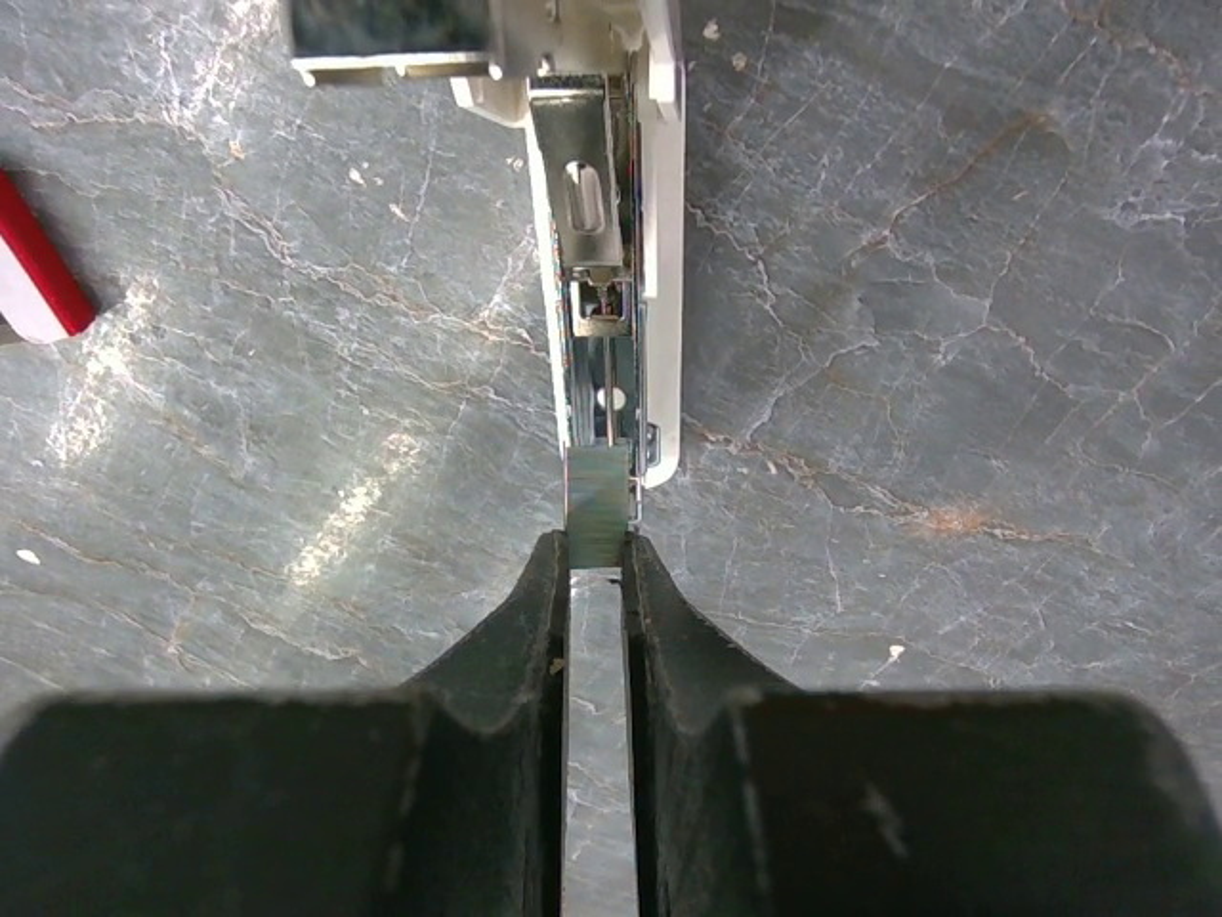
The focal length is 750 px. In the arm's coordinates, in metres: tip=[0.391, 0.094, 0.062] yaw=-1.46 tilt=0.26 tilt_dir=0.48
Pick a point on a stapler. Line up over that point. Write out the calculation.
Stapler: at (604, 134)
Spot straight below the gripper: (596, 551)
Error right in the picture ≈ 0.001 m
Error up in the picture ≈ 0.076 m
Picture right, in the arm's axes = (cos(yaw), sin(yaw)) = (cos(-1.46), sin(-1.46)) = (0.111, -0.994)
Picture up, in the arm's axes = (-sin(yaw), cos(yaw)) = (0.994, 0.111)
Move = error right · picture right + error up · picture up = 0.001 · (0.111, -0.994) + 0.076 · (0.994, 0.111) = (0.076, 0.007) m
Target = tip + move = (0.391, 0.094) + (0.076, 0.007) = (0.467, 0.101) m
Distance to move = √(0.076² + 0.007²) = 0.076 m
Lined up to begin with (within 0.02 m)? 0.076 ≥ 0.02, so no
